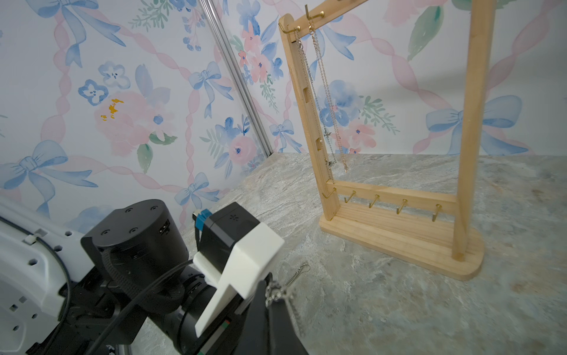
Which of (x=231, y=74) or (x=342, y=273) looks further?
(x=231, y=74)

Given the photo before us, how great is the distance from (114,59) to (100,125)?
0.18 metres

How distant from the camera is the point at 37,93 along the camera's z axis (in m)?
0.49

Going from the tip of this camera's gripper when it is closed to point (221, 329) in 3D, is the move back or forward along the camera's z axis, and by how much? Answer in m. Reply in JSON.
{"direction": "forward", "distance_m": 0.050}

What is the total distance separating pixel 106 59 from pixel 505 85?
0.94 meters

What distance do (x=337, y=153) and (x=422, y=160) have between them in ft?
0.81

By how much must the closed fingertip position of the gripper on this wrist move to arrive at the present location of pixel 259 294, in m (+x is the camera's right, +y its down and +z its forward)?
(-0.005, -0.006, -0.013)

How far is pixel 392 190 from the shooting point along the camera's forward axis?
1.058ft

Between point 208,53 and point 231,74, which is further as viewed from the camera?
point 231,74

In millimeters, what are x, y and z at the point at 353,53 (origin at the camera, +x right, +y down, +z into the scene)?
(215, -300, 514)

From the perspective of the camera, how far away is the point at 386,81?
49.9 centimetres

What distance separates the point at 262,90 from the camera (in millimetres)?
801

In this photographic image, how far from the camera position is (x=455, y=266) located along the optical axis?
27.7 cm

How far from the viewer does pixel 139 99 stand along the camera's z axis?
24.64 inches

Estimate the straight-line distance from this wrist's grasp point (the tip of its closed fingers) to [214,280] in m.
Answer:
0.05

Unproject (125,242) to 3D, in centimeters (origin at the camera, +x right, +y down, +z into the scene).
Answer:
(-10.7, 4.4, 14.6)

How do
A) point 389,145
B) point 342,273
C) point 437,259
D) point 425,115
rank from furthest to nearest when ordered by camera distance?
point 389,145
point 425,115
point 342,273
point 437,259

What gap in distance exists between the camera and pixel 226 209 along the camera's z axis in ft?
0.43

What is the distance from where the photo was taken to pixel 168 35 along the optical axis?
26.08 inches

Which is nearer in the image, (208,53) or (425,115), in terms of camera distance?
(425,115)

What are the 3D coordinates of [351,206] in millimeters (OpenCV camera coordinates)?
(179, 61, 442)

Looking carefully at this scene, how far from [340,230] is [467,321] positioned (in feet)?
0.66

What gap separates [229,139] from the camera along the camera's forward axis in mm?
853

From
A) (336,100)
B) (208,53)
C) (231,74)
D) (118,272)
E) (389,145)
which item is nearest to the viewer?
(118,272)

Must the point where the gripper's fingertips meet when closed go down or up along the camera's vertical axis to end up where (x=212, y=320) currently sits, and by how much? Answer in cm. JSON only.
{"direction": "down", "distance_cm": 4.6}

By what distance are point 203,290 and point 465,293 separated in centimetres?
32.8

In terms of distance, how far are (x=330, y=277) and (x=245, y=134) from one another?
27.13 inches
